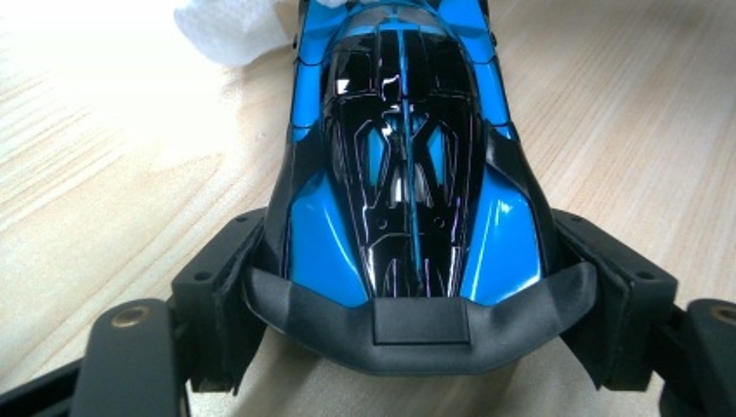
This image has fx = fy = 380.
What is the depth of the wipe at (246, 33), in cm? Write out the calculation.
Real size ≈ 3.8 cm
Edge pixels: (181, 33), (285, 33)
Size in pixels = 285 − 181 = 104 px
Depth = focal length × real size / size in pixels = 380 × 3.8 / 104 = 13.9 cm
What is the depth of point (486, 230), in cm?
8.2
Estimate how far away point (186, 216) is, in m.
0.115
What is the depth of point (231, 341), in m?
0.066
